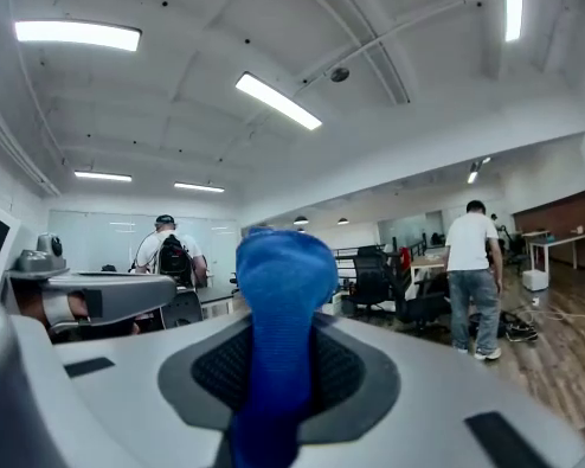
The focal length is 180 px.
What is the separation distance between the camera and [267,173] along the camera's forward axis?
4.890 metres

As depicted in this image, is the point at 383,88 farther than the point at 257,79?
Yes

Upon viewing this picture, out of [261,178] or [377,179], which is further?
[261,178]

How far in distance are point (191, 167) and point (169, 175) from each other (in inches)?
30.92

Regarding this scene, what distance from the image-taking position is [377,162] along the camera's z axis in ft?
9.204

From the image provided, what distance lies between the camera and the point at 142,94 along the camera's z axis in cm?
190.1

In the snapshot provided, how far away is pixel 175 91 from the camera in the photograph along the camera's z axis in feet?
6.877

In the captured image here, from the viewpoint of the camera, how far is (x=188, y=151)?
150.43 inches

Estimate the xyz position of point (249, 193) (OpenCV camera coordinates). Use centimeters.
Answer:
(-139.2, -129.3, 554.4)

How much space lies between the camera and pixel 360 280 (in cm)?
279.7

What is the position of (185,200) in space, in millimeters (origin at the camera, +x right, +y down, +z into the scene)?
(-3096, -932, 4605)

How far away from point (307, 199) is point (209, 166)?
279.3 cm

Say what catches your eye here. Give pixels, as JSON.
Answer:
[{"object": "bright blue woven cloth", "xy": [282, 322]}]

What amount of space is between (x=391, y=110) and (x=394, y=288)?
2924mm

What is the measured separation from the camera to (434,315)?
151.9cm

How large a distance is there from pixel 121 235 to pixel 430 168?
21.440ft

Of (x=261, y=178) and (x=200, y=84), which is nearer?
(x=200, y=84)

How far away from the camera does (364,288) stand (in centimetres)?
270.9
